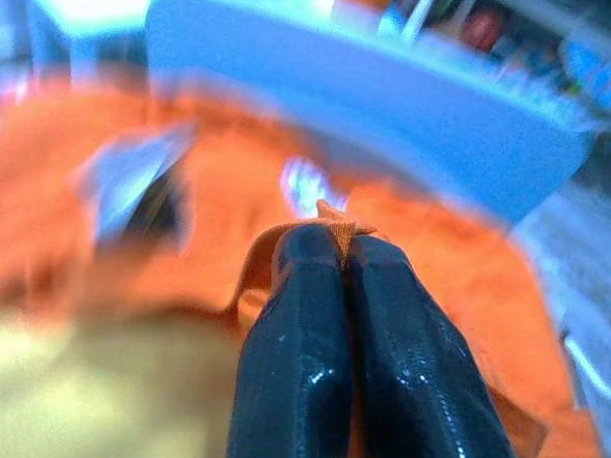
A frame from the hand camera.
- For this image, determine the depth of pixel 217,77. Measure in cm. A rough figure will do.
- 34 cm
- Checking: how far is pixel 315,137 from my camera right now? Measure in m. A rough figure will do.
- 0.33 m
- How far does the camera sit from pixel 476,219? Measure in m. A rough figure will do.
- 0.30 m
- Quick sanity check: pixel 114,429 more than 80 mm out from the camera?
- Yes
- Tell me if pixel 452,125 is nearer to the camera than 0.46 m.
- Yes
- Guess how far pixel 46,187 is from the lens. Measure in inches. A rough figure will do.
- 8 in
